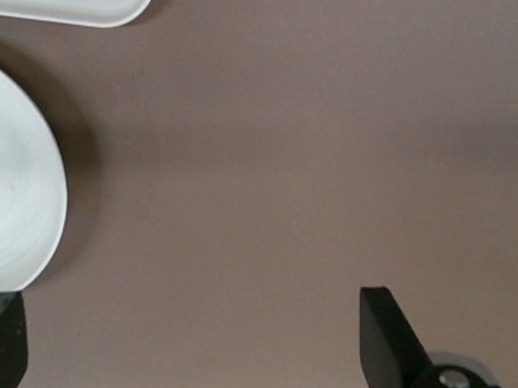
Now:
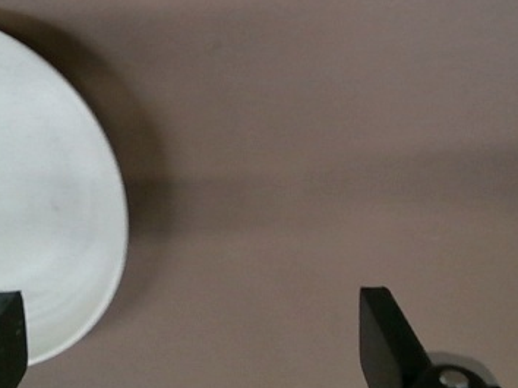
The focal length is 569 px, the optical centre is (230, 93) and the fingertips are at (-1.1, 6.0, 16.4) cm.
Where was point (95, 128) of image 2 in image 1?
[47, 130]
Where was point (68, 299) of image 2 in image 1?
[19, 256]
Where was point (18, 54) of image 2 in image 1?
out of view
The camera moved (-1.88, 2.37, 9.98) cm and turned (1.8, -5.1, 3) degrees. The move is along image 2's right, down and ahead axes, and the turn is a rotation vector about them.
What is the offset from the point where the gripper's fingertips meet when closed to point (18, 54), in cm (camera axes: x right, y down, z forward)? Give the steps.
In image 1: out of view, so can't triangulate
Estimated depth ≈ 27.1 cm
Right of the camera = (x − centre x) × depth ÷ focal length = (18 − 230) × 27.1 ÷ 569 = -10.1 cm
Down from the camera = (y − centre y) × depth ÷ focal length = (54 − 93) × 27.1 ÷ 569 = -1.9 cm
Offset = (right, down, depth) − fingertips = (-10.1, -1.9, 27.1) − (-1.1, 6.0, 16.4) = (-9.0, -7.9, 10.7) cm
If I closed now, would that point be between the fingertips? no
